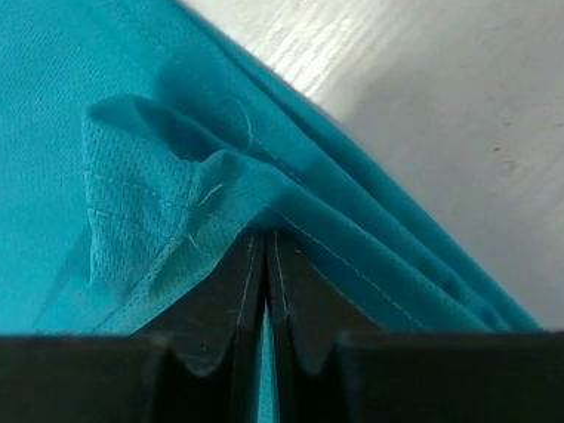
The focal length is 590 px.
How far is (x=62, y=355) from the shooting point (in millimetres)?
33

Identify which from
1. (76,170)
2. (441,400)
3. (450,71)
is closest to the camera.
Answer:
(441,400)

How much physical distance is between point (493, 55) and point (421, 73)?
0.052 feet

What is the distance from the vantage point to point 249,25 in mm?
136

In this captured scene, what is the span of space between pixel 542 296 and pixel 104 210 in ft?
0.359

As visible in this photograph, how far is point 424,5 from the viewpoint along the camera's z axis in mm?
126

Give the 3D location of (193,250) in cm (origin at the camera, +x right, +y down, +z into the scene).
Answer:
(-2.2, 1.0, 14.8)

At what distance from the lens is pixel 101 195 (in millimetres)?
148

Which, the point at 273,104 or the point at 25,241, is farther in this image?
the point at 25,241

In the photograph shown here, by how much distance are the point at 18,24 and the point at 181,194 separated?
6.1cm

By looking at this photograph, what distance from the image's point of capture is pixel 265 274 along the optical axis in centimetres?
12.5

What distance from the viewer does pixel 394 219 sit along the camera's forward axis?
13.9 cm

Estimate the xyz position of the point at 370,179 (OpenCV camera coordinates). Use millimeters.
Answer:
(21, -8, 138)

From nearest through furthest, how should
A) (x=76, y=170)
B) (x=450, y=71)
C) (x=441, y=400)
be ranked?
1. (x=441, y=400)
2. (x=450, y=71)
3. (x=76, y=170)

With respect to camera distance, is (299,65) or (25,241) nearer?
(299,65)

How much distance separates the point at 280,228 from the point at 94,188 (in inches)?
1.96

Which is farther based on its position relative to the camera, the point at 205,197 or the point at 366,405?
the point at 205,197

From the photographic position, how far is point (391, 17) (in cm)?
12.9

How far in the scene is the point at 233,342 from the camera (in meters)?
0.081

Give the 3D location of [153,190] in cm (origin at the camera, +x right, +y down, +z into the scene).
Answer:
(-3.2, -0.5, 14.5)

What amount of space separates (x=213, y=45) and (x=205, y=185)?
3.4 cm

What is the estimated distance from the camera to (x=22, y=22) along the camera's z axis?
0.143 m
